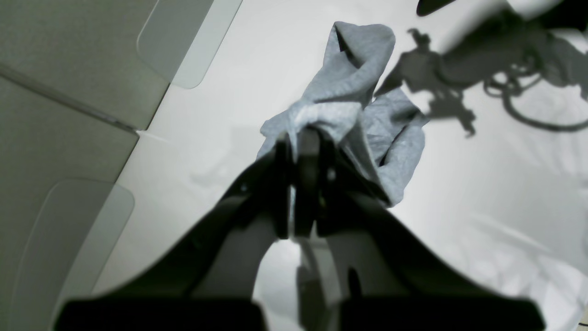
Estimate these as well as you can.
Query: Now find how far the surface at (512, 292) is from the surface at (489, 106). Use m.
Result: 0.281 m
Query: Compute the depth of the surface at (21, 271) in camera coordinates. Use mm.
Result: 389 mm
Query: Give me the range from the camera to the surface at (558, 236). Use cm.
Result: 35.5 cm
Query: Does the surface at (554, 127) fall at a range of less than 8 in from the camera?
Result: no
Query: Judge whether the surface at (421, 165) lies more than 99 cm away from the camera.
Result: no
